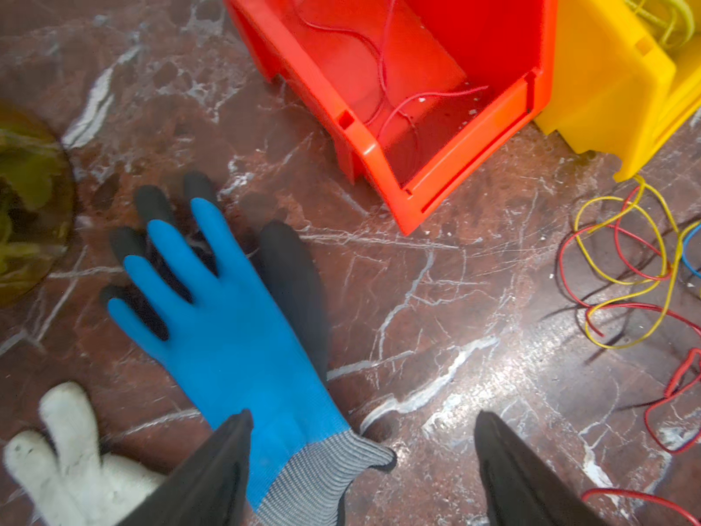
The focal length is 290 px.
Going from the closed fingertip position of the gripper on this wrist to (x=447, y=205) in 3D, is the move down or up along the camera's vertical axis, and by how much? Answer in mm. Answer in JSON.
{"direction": "up", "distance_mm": 88}

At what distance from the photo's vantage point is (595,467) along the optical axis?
0.199 metres

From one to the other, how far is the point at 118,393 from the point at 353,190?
21.5 centimetres

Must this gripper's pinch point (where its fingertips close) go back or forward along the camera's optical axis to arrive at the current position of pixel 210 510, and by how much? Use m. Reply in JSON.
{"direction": "back", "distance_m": 0.018}

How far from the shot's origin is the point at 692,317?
0.198 m

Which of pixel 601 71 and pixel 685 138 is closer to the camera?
pixel 601 71

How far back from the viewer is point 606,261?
0.201 m

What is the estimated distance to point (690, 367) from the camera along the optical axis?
0.197m

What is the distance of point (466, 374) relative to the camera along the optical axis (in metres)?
0.204

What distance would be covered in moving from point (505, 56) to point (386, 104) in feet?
0.252

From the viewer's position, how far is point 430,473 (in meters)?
0.204

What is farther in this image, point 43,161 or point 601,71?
point 43,161

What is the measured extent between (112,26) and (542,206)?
13.17 inches

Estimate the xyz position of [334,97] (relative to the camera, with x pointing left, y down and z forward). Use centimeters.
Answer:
(0.7, -7.0, 13.2)

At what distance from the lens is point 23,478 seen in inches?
8.30

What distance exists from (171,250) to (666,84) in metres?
0.271

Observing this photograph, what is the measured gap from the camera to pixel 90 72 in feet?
0.724

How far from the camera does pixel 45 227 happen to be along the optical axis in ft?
0.683

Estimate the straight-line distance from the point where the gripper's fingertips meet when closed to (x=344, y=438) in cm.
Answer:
7.7

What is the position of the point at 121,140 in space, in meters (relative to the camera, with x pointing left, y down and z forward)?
(0.165, -0.083, 0.219)

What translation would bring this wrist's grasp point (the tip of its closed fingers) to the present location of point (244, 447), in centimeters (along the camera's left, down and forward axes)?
(3.6, 0.3, -0.3)

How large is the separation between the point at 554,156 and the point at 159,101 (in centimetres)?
28.8

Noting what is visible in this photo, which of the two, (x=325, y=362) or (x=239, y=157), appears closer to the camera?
(x=325, y=362)

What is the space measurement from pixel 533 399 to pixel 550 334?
0.044 m

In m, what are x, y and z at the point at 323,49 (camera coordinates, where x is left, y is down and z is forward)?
(0.019, -0.143, 0.211)
